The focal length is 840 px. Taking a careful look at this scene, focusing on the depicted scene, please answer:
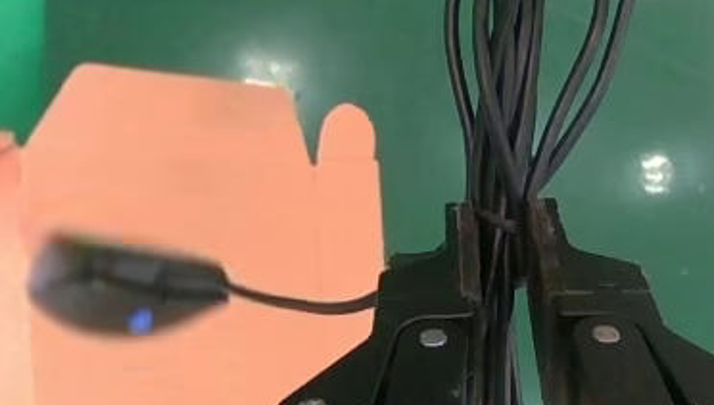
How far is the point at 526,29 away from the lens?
0.483 feet

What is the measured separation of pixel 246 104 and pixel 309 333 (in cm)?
15.3

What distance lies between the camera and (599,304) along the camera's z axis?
0.390 feet

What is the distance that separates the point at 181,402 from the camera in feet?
1.600

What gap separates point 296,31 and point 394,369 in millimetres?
556

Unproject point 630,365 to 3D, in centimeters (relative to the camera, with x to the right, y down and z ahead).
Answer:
(3.5, 2.1, 10.3)

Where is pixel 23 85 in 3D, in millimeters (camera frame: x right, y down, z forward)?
(-186, -66, 498)

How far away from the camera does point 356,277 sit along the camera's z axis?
22.84 inches

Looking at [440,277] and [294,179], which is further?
[294,179]

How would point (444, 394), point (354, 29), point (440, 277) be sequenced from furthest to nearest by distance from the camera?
point (354, 29)
point (440, 277)
point (444, 394)

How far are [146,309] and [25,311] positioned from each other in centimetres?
6.3

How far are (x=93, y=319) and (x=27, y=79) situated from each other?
14.4 centimetres

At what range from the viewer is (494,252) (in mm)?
147

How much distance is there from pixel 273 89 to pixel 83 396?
9.02 inches

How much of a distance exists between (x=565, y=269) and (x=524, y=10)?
48 mm

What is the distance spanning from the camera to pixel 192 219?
1.679 feet

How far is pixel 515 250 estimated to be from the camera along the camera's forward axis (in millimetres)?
150

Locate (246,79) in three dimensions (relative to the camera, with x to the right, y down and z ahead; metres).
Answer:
(-0.075, -0.086, 0.602)

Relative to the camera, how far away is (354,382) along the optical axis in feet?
0.351

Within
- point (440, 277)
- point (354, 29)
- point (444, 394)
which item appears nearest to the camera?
point (444, 394)

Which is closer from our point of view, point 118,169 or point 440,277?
point 440,277

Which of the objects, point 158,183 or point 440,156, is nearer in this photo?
point 158,183

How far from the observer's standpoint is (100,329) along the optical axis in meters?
0.468
